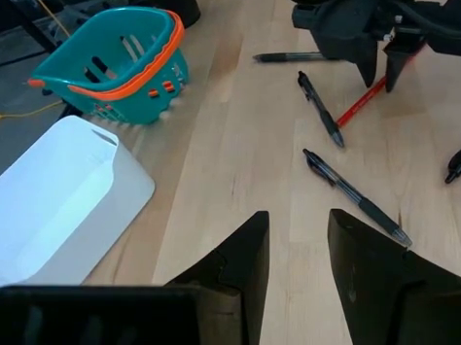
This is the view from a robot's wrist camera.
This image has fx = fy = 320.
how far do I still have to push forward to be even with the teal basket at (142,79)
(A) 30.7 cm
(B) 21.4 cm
(A)
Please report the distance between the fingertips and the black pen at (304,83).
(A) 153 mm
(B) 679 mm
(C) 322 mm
(C)
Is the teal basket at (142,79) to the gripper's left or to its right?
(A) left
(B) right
(A)
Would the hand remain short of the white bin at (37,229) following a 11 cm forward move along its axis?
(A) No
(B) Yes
(B)
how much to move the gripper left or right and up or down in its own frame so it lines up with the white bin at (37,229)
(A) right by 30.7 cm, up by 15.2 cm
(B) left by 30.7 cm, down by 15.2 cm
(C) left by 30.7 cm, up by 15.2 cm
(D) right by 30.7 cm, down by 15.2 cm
(B)
